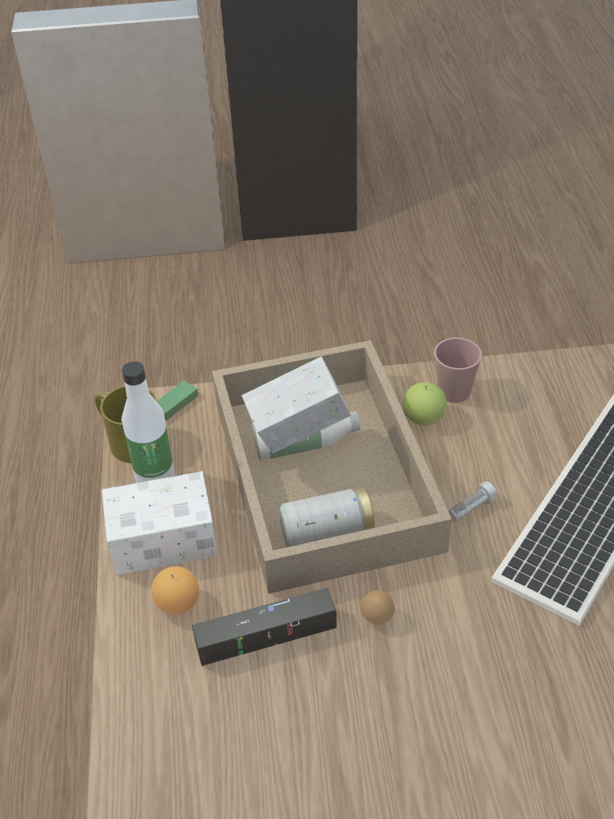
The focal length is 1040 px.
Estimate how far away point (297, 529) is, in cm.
142.6
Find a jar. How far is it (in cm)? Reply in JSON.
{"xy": [326, 517], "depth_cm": 143.3}
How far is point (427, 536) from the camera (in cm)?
142.2
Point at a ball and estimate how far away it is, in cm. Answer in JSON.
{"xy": [377, 607], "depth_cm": 135.4}
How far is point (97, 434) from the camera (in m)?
2.511
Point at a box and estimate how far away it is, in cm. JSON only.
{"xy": [158, 523], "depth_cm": 141.7}
